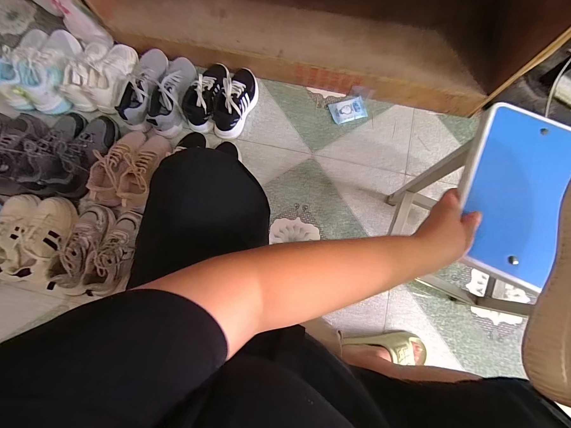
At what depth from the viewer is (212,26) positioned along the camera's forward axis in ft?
2.685

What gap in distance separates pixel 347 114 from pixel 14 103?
1.055m

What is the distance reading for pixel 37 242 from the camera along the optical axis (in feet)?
2.293

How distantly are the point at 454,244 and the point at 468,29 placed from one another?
91.0 cm

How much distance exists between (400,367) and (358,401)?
27.9 cm

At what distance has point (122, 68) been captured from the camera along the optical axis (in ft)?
2.687

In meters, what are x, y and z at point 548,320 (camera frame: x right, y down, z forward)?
(0.225, 0.091, 0.217)

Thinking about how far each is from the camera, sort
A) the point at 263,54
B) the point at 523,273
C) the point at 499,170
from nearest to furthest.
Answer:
the point at 523,273, the point at 499,170, the point at 263,54

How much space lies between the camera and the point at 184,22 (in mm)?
831

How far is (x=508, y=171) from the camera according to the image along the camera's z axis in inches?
14.03

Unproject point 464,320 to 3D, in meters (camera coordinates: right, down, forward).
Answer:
(0.507, 0.301, 0.717)

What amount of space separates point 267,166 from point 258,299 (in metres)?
0.643

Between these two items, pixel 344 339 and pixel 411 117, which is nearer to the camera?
pixel 344 339

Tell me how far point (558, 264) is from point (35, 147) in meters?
1.138

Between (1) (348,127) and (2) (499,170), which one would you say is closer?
(2) (499,170)

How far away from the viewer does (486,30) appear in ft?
2.612

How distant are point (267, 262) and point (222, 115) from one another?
2.217 feet

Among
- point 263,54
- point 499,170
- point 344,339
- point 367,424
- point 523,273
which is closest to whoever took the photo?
point 367,424

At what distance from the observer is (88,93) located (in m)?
0.788

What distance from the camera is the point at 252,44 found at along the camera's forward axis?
780mm

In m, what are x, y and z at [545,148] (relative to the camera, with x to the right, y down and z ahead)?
(0.360, -0.090, 0.349)

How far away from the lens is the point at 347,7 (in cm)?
82.0

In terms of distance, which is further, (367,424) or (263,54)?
(263,54)
